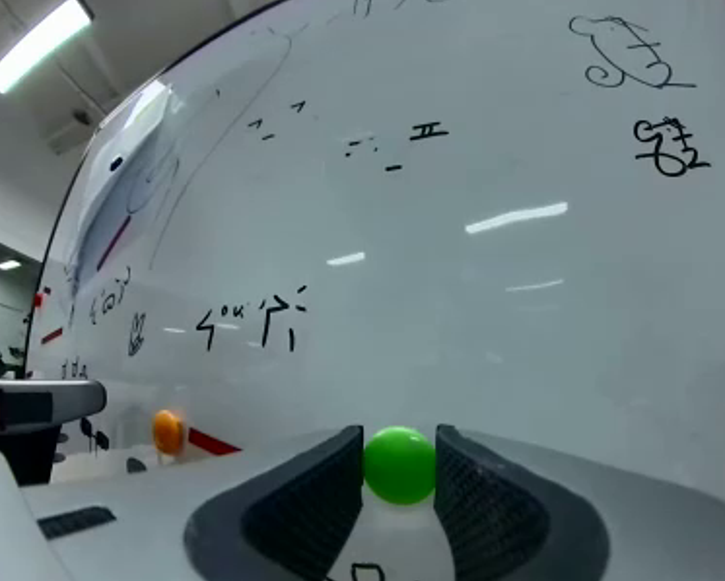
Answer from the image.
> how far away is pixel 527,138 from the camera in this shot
14 centimeters.
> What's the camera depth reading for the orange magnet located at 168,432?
17 centimeters.
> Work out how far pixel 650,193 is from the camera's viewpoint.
11 centimeters.
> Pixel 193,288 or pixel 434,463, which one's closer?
Pixel 434,463.
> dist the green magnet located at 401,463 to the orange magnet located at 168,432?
17 centimeters.
